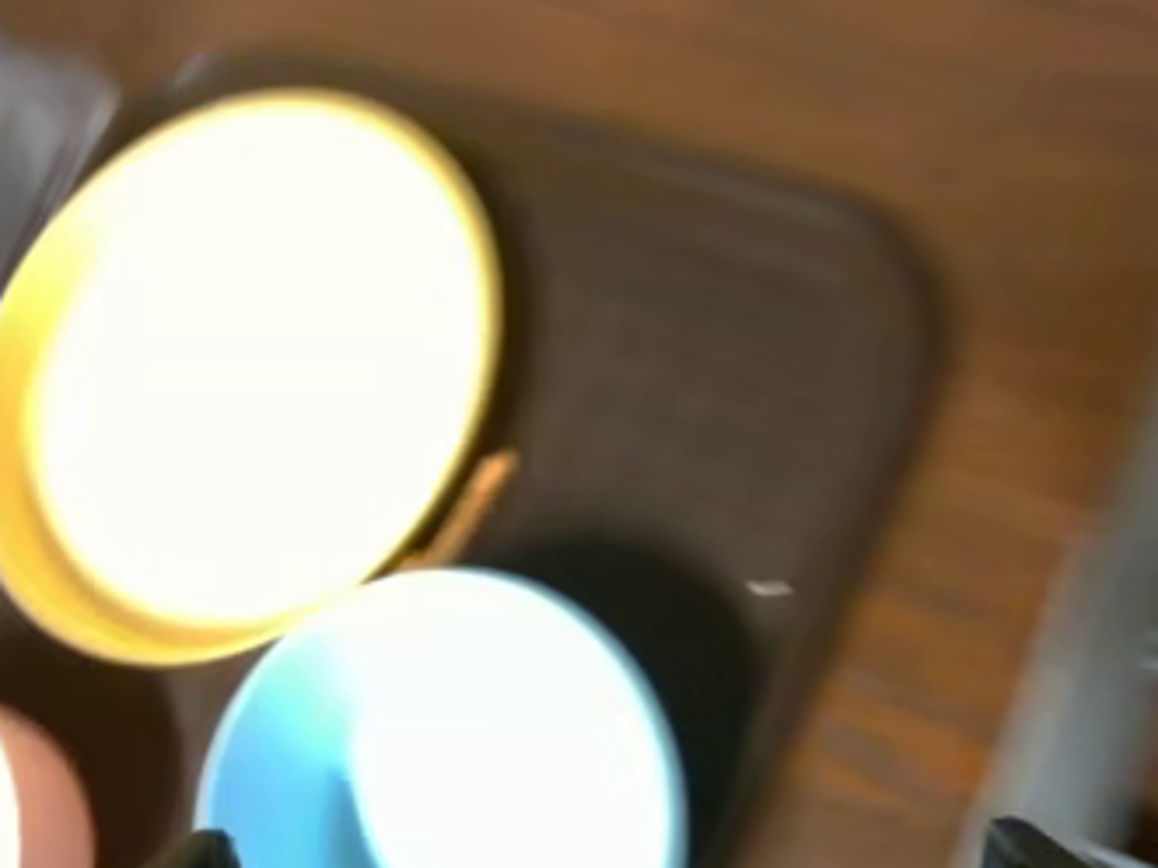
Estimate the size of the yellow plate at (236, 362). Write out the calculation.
Physical span ~ 19.3 cm
Edges: (54, 631), (409, 123)
Span in the image = sqrt((409 - 54)**2 + (631 - 123)**2) = 620 px
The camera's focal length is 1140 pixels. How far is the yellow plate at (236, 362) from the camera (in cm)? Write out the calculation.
Depth = focal length * physical span / span in the image = 1140 * 19.3 / 620 = 35.5 cm
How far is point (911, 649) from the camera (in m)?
0.292
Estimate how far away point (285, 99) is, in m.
0.373
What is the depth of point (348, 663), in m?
0.295
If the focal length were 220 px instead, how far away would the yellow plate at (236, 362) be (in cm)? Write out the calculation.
Depth = focal length * physical span / span in the image = 220 * 19.3 / 620 = 6.8 cm
